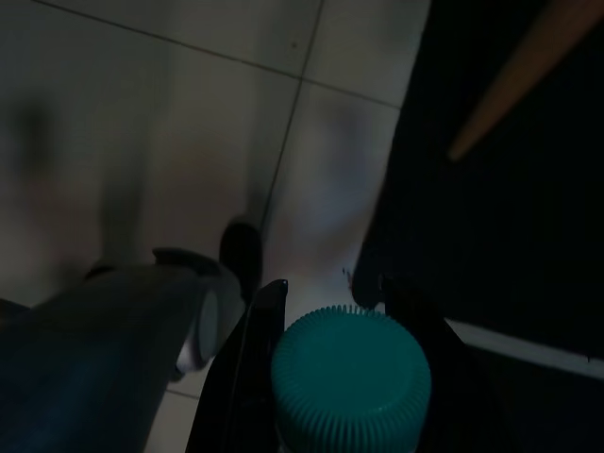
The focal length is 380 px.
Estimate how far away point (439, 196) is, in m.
0.61
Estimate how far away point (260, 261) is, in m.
0.60
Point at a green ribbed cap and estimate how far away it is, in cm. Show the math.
Location: (351, 372)
Edge pixels: (272, 379), (429, 379)
Apparent span = 429 - 272 = 157 px
Real span: about 2.8 cm
Depth = focal length * real span / apparent span = 380 * 2.8 / 157 = 6.8 cm
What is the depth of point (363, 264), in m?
0.61
